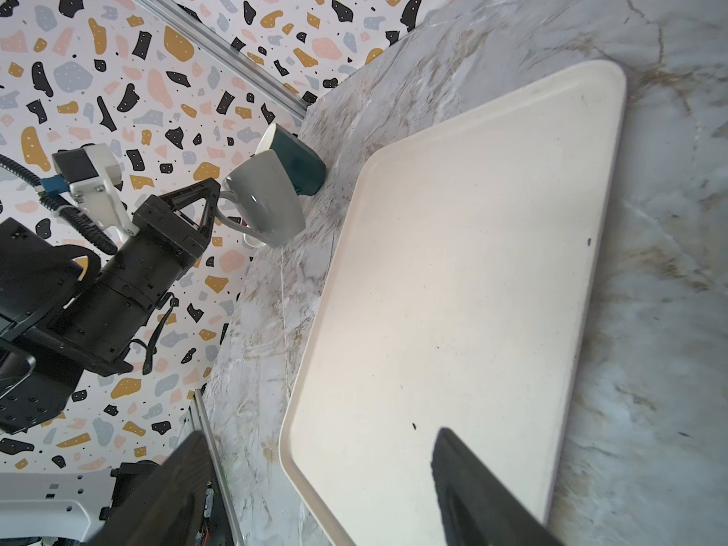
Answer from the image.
Question: what correction lines the end effector up with the white mug at (261, 192)? horizontal and vertical
a) 7.3 cm right, then 0.4 cm up
b) 7.3 cm left, then 0.4 cm up
Answer: b) 7.3 cm left, then 0.4 cm up

Question: Ignoring left-right and up-down, how far ahead of the fingers along the tool axis is the white mug at (261, 192)?
a) 20.5 cm
b) 13.9 cm
c) 30.3 cm
Answer: c) 30.3 cm

